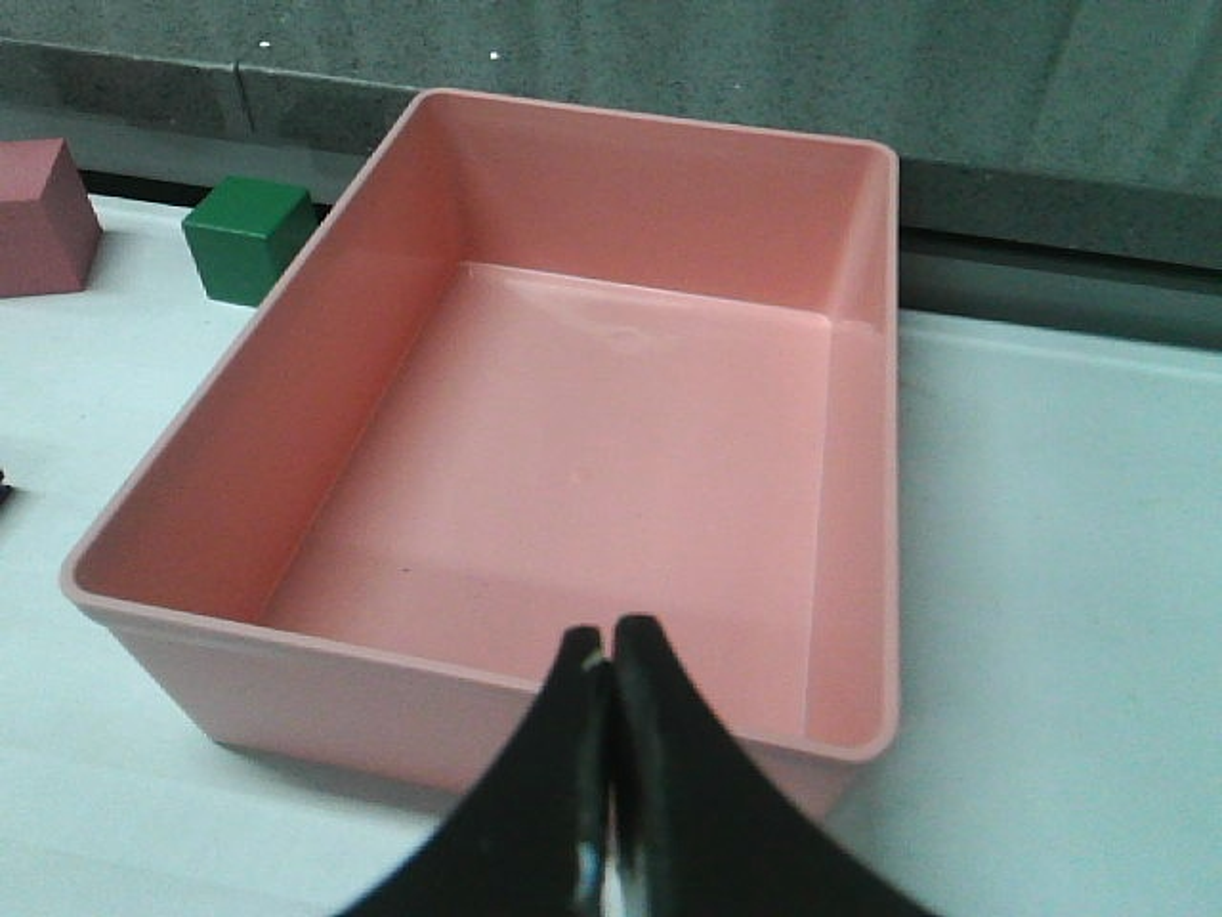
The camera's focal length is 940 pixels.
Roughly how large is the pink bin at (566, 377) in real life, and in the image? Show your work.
Real span ≈ 23.7 cm
Edges: (186, 407), (893, 493)
Span in the image = √((893 - 186)² + (493 - 407)²) = 712 px
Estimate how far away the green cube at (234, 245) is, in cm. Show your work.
Real span ≈ 6.8 cm
Edges: (204, 285), (280, 184)
Span in the image = √((280 - 204)² + (285 - 184)²) = 126 px
Distance = focal length × real span / span in the image = 940 × 6.8 / 126 = 50.7 cm
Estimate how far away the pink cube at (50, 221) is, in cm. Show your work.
Real span ≈ 8.0 cm
Edges: (50, 140), (50, 291)
Span in the image = 291 - 140 = 151 px
Distance = focal length × real span / span in the image = 940 × 8.0 / 151 = 49.8 cm
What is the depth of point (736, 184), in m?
0.478
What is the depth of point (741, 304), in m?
0.527
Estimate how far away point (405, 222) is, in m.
0.464
